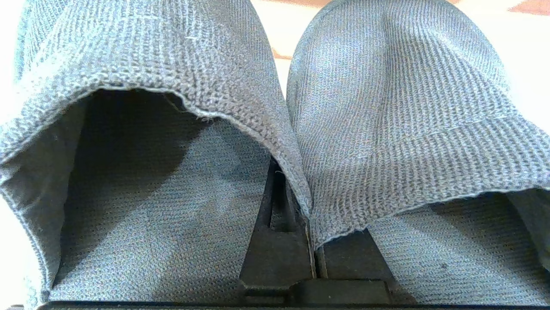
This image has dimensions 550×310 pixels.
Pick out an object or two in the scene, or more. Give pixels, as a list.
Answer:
- slippers [386,120]

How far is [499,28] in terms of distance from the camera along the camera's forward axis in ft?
1.553
